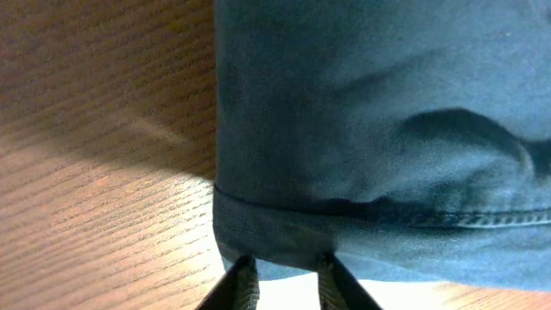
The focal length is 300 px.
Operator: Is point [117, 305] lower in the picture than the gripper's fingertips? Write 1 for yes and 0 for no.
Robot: 1
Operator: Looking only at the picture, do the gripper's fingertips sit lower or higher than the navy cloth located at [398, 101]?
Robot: lower
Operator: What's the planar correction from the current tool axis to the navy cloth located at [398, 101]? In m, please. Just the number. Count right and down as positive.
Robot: [0.042, -0.045]
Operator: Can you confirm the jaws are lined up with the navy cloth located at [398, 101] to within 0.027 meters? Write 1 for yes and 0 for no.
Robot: 0
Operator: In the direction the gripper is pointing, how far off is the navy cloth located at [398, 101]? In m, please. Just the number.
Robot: 0.039
